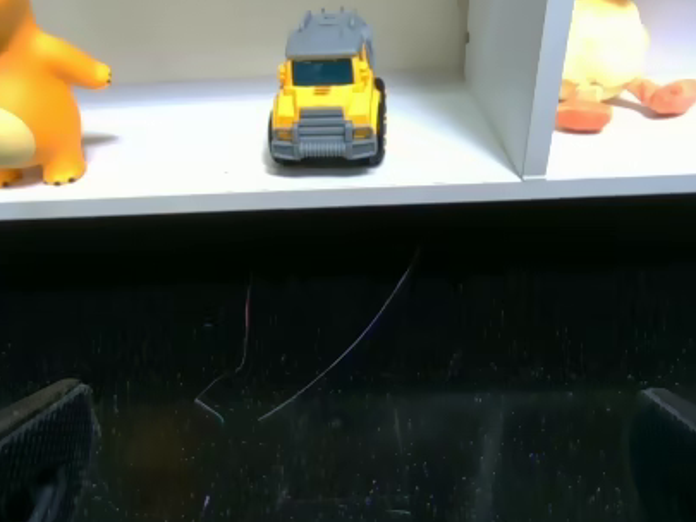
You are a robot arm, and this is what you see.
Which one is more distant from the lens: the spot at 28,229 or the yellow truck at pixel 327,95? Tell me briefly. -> The more distant is the spot at 28,229.
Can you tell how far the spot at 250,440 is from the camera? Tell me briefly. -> About 279 millimetres from the camera.
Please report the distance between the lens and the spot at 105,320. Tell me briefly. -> Around 361 millimetres.
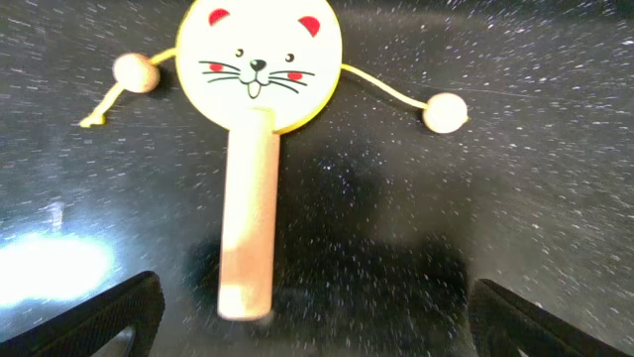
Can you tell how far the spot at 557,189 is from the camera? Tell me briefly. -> About 106 millimetres from the camera.
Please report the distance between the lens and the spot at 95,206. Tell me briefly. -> Around 115 millimetres.
